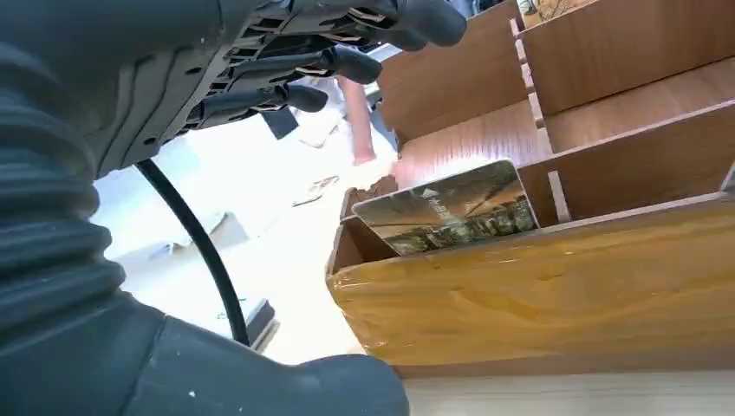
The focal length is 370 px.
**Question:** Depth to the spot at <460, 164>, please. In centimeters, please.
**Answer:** 21.6

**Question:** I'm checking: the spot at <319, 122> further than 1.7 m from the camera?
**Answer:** No.

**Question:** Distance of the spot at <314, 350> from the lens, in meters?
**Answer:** 0.237

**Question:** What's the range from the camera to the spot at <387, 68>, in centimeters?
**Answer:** 23.7

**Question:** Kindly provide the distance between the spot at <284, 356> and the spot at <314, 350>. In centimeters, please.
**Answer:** 2.3

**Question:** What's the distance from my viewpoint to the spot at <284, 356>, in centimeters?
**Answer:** 24.4

